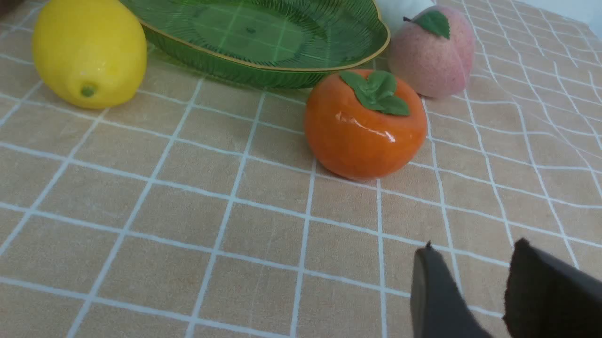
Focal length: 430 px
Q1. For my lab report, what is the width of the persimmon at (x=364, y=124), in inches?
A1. about 3.2in

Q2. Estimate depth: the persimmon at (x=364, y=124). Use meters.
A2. about 0.260m

